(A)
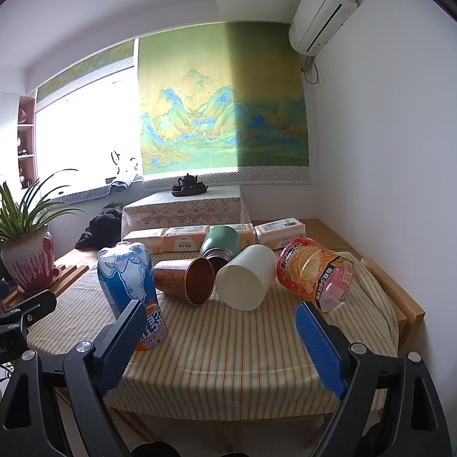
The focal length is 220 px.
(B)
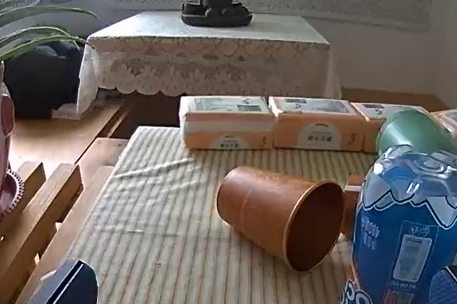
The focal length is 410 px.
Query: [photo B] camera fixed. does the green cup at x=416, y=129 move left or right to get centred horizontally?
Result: left
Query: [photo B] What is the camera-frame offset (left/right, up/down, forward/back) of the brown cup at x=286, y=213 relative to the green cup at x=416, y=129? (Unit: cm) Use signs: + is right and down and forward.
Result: [-14.4, +6.2, -13.6]
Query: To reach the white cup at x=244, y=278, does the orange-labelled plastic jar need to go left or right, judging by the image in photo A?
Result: left
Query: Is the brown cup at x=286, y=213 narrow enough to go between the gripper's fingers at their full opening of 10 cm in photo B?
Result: Yes
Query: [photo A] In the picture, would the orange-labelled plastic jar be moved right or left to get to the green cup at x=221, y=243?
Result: left
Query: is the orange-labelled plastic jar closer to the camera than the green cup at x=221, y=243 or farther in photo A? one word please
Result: closer
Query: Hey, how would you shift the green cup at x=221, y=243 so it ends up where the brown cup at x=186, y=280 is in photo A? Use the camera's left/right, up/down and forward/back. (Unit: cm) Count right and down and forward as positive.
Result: [-4.9, +5.3, -8.7]
